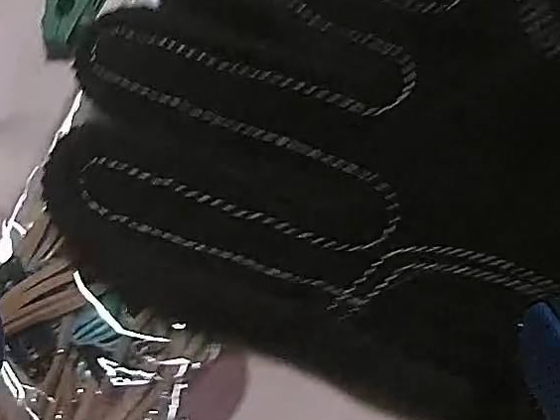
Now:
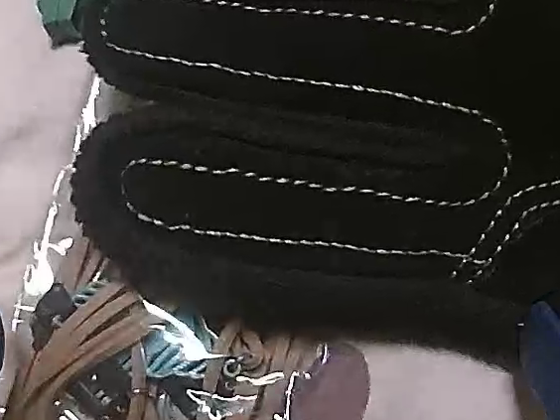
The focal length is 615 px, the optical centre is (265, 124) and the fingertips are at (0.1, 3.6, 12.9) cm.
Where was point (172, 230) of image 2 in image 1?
[116, 226]
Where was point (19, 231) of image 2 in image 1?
out of view
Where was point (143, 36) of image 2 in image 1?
[121, 68]
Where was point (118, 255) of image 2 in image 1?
[69, 241]
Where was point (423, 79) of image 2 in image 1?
[338, 144]
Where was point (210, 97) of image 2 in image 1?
[165, 128]
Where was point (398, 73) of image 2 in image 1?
[319, 135]
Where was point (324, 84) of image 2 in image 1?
[256, 134]
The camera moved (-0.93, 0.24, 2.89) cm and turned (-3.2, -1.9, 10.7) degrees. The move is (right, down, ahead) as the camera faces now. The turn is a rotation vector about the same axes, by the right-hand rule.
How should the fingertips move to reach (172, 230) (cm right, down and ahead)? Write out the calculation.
In image 1: (116, 226)
Lens distortion: too large to triangulate
Depth by eye ≈ 10.6 cm
Right of the camera = (x − centre x) × depth ÷ focal length = (172 − 265) × 10.6 ÷ 615 = -1.6 cm
Down from the camera = (y − centre y) × depth ÷ focal length = (230 − 124) × 10.6 ÷ 615 = 1.8 cm
From the fingertips = (right, down, depth) − fingertips = (-1.6, 1.8, 10.6) − (0.1, 3.6, 12.9) = (-1.7, -1.8, -2.3) cm
Would closing now pinch that exact spot? no
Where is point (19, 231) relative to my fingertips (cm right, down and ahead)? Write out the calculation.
In image 1: out of view, so can't triangulate
Depth by eye ≈ 13.8 cm
Right of the camera ≈ -5.9 cm
Down from the camera ≈ 2.6 cm
From the fingertips = (right, down, depth) − fingertips = (-5.9, 2.6, 13.8) − (0.1, 3.6, 12.9) = (-6.0, -1.0, 0.9) cm
Would closing now pinch that exact spot? no
